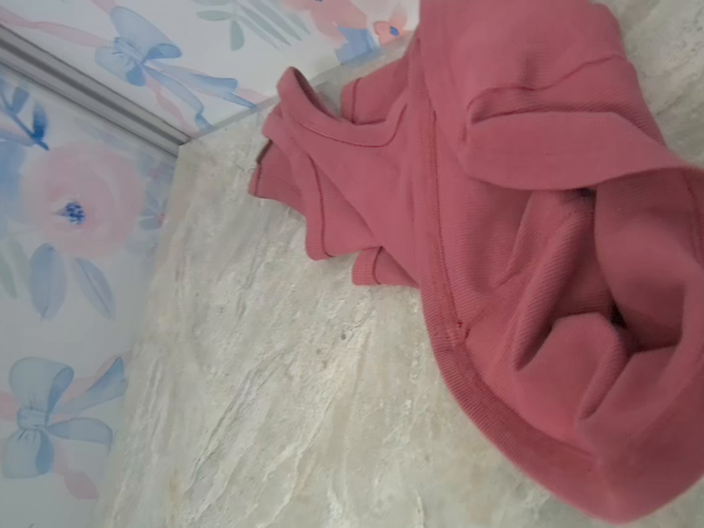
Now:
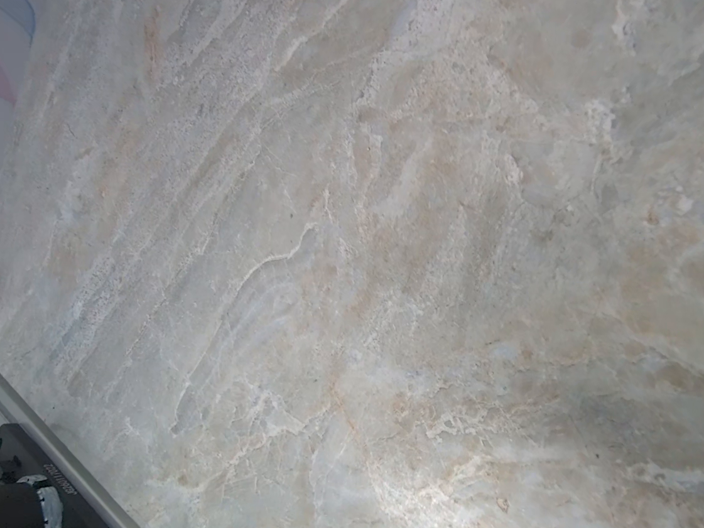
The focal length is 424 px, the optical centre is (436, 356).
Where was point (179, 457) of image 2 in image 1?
out of view
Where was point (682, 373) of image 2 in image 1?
out of view
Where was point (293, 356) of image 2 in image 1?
out of view
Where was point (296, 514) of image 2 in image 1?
out of view
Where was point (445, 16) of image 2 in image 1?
out of view
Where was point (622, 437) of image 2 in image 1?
out of view
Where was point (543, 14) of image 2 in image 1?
out of view
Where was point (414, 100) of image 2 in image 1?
out of view
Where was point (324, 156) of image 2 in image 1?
out of view
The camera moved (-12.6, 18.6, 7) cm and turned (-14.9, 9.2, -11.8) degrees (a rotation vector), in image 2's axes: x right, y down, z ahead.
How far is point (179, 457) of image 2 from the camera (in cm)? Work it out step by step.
In image 1: out of view, so can't triangulate
Depth ≈ 28.7 cm
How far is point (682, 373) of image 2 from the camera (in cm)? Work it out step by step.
In image 1: out of view, so can't triangulate
Depth ≈ 16.6 cm
